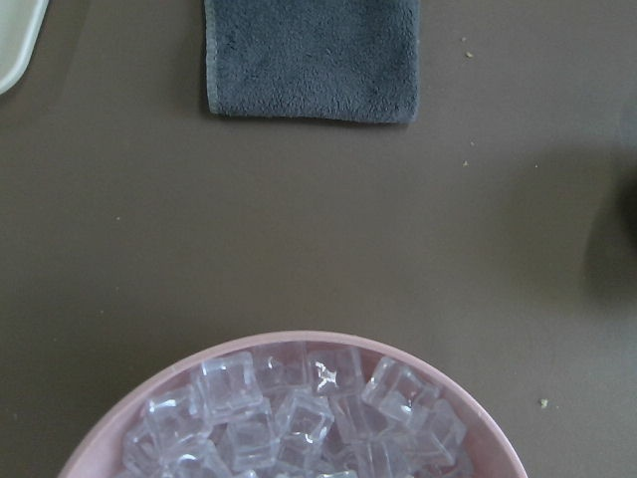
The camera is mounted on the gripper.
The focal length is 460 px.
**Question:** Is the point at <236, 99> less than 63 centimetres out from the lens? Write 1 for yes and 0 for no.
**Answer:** 1

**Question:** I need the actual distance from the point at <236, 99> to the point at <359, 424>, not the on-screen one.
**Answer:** 183 millimetres.

